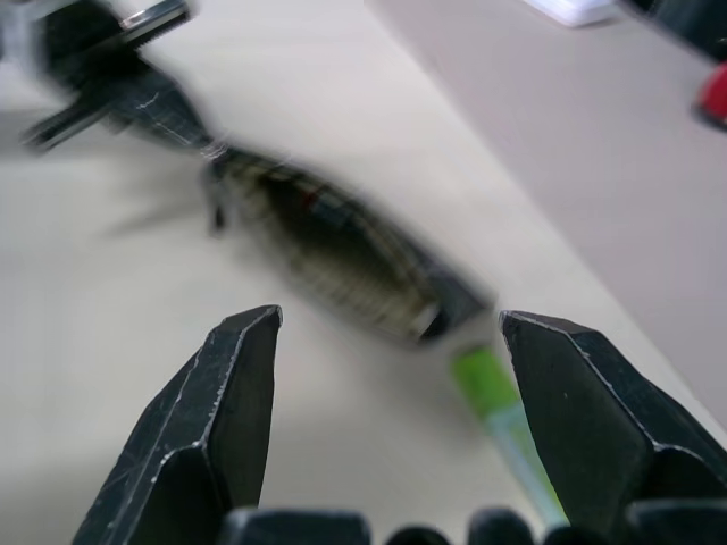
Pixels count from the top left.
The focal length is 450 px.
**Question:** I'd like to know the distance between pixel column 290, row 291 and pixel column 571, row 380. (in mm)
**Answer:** 207mm

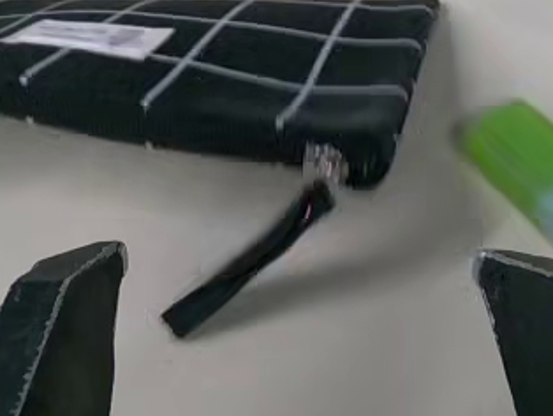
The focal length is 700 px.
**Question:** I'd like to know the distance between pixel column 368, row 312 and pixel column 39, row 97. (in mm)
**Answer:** 125mm

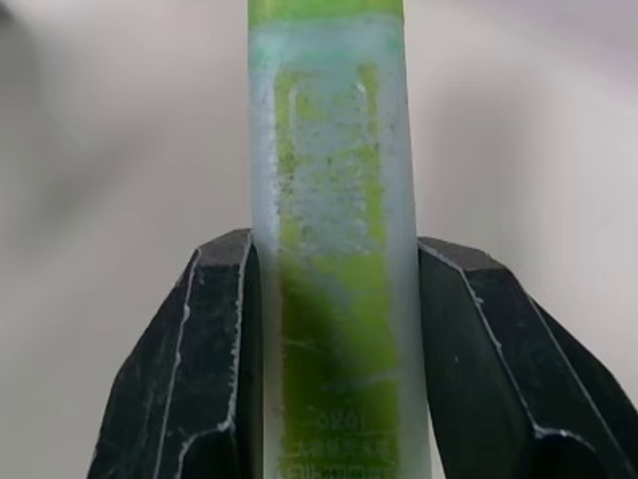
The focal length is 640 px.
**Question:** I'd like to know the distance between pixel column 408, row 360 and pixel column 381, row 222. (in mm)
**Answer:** 19mm

